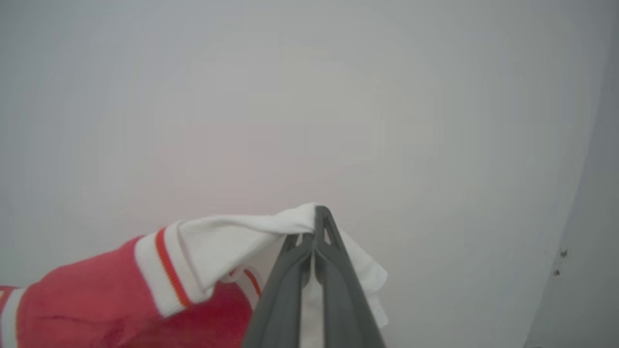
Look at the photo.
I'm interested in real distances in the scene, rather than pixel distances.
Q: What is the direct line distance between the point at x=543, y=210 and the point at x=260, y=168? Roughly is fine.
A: Around 37 centimeters, point to point.
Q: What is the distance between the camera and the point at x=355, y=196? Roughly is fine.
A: Maybe 31 centimeters.
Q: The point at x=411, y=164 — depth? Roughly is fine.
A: Estimated at 29 centimeters.
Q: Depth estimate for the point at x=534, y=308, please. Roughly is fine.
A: Maybe 34 centimeters.
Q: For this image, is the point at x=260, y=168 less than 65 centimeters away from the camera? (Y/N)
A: Y
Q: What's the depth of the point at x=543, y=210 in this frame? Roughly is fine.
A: 30 centimeters or so.
